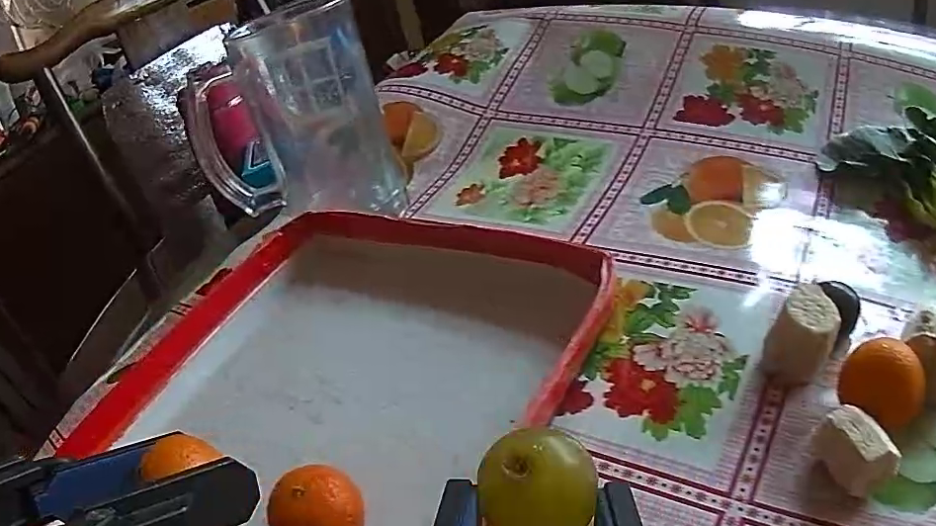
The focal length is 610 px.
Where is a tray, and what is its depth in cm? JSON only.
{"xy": [382, 350], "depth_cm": 28.5}
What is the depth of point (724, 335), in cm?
25.7
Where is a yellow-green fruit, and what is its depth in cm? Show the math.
Position in the image: (536, 475)
Edge pixels: (477, 486), (597, 486)
Size in pixels = 597 - 477 = 120 px
True size ≈ 2.3 cm
Distance = focal length * true size / size in pixels = 610 * 2.3 / 120 = 11.7 cm
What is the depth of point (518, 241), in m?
0.29
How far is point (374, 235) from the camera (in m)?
0.33
